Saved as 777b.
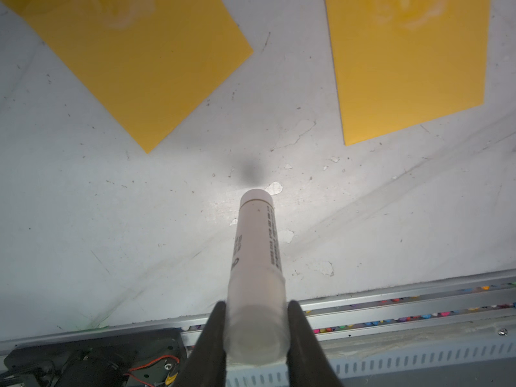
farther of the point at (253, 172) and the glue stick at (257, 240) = The point at (253, 172)
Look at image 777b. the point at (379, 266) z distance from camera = 22.6 cm
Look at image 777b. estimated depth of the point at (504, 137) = 18.3 cm
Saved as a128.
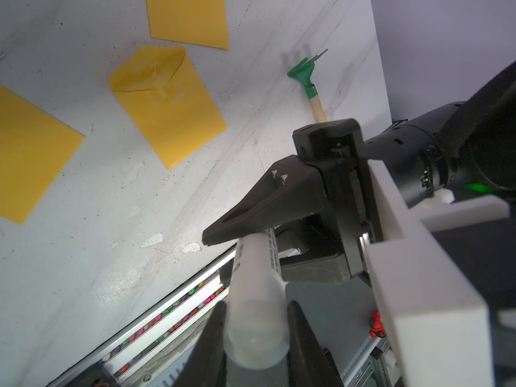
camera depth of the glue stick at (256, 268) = 9.7 cm
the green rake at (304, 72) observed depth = 40.8 cm
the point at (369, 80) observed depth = 52.5 cm
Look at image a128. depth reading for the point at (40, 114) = 23.6 cm
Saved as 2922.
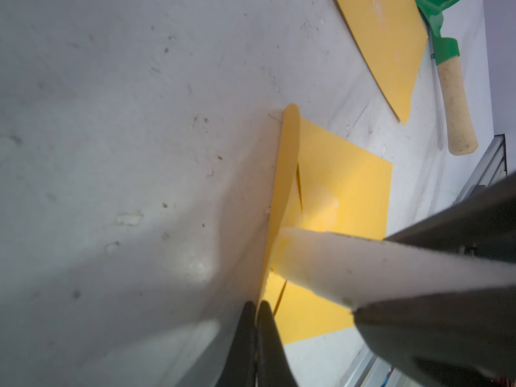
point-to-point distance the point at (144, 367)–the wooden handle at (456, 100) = 31.0 cm
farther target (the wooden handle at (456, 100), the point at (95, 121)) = The wooden handle at (456, 100)
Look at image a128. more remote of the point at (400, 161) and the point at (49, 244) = The point at (49, 244)
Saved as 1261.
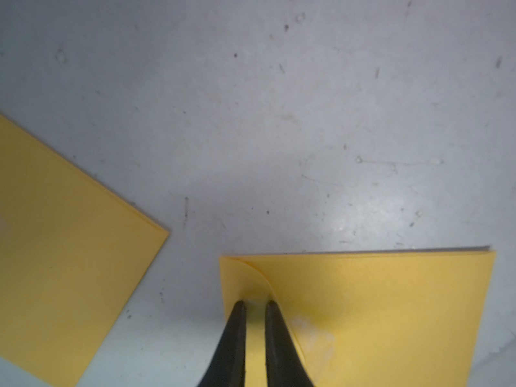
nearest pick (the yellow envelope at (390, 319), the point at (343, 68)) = The point at (343, 68)
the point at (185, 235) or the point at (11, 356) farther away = The point at (11, 356)
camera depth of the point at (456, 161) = 7.8 cm
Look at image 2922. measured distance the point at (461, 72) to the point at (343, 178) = 19.6 cm
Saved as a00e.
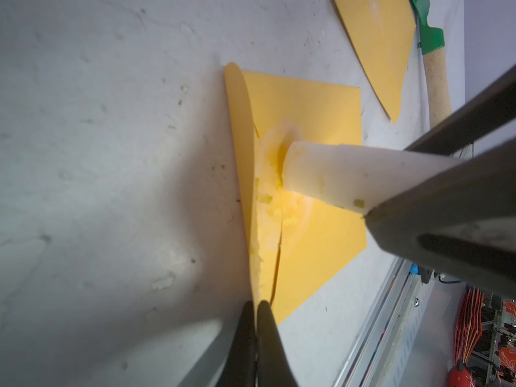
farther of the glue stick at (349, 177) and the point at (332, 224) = The point at (332, 224)
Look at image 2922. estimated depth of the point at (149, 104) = 7.4 cm
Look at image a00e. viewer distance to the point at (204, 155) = 7.9 cm
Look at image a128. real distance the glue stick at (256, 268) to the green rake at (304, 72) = 40.5 cm
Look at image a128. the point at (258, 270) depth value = 9.6 cm
